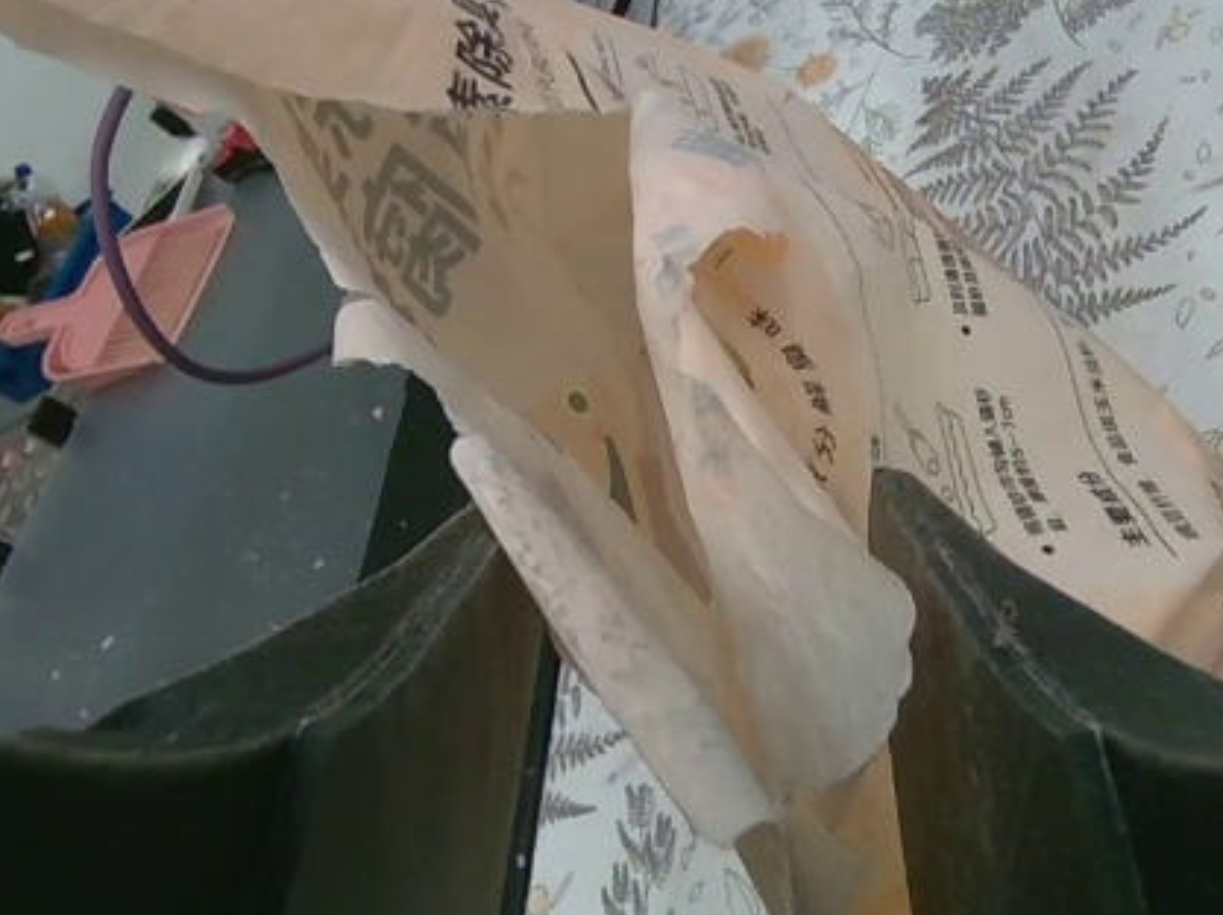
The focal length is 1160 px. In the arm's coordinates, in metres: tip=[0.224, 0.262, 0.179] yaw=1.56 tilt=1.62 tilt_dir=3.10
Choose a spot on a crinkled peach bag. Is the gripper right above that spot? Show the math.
Crinkled peach bag: at (676, 315)
Where the gripper would land: (1133, 868)
Offset right in the picture ≈ 0.017 m (as if seen from straight overhead; perspective puts the point's pixel left of the landing spot)
Offset up in the picture ≈ -0.002 m
Picture right, in the arm's axes = (cos(yaw), sin(yaw)) = (cos(1.56), sin(1.56)) = (0.011, 1.000)
Picture up, in the arm's axes = (-sin(yaw), cos(yaw)) = (-1.000, 0.011)
Move = offset right × picture right + offset up × picture up = 0.017 × (0.011, 1.000) + (-0.002) × (-1.000, 0.011) = (0.002, 0.017) m
New position = tip + move = (0.224, 0.262) + (0.002, 0.017) = (0.226, 0.279) m
Length of the move = √(0.002² + 0.017²) = 0.017 m
Lined up (within 0.02 m)? 0.017 < 0.02, so yes
